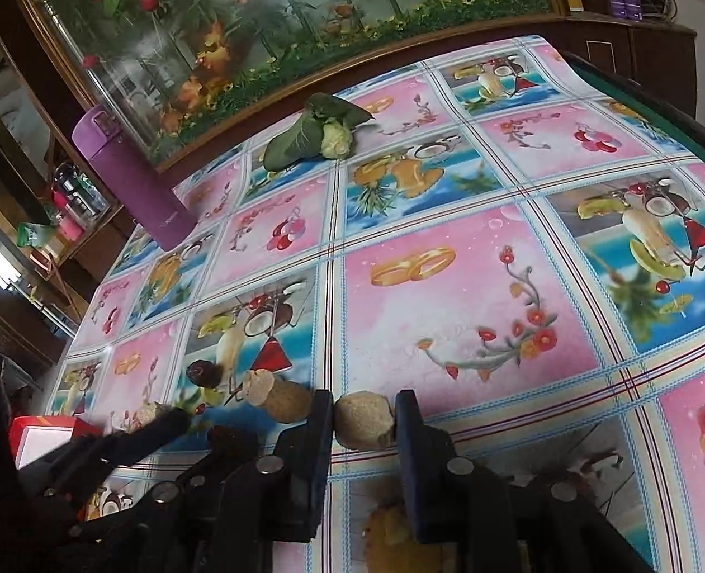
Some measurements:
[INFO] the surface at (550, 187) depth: 0.21m.
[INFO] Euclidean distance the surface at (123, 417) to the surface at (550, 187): 0.39m.
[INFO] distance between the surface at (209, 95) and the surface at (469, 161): 1.23m.
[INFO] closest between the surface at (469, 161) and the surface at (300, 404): The surface at (300, 404).
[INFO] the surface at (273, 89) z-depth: 1.11m.
